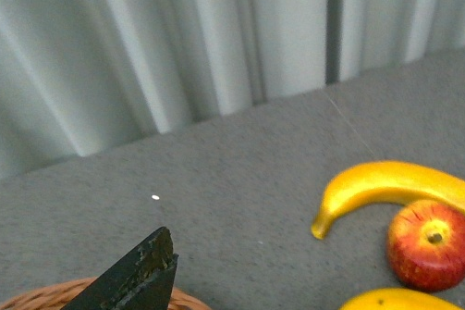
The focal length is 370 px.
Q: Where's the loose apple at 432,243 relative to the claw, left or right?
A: Right!
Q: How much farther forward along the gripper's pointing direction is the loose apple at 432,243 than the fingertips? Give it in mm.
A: Looks like 130 mm.
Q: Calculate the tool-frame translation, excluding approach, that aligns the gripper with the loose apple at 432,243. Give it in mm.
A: Move 102 mm right and 129 mm down.
